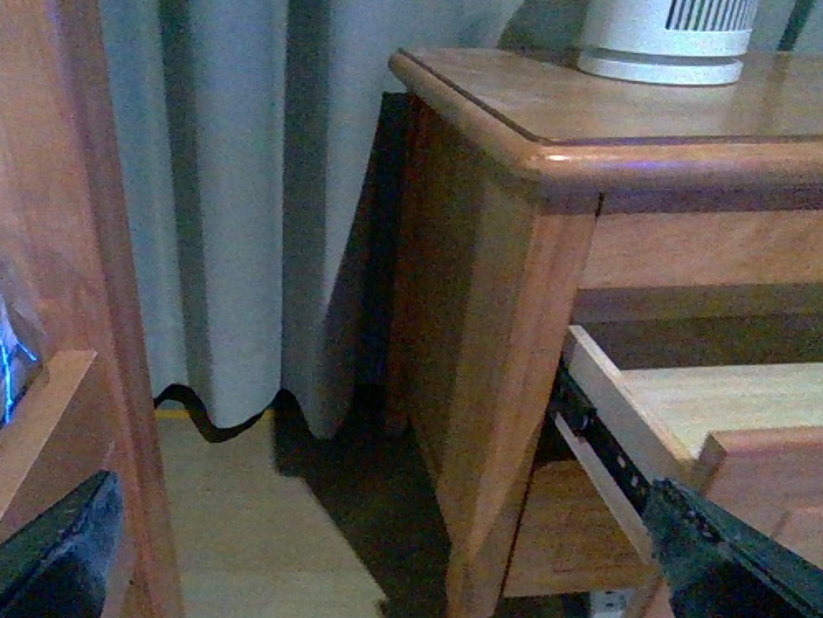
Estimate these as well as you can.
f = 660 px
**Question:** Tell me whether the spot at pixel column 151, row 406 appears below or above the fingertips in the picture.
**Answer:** above

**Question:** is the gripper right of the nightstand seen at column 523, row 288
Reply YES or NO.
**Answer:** NO

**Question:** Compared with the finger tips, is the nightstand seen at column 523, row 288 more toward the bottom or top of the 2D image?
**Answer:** top

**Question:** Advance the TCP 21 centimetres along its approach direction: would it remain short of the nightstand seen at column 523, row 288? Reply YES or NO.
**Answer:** YES

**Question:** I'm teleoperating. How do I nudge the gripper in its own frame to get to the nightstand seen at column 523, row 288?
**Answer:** right by 11.3 centimetres / down by 9.1 centimetres / forward by 28.7 centimetres

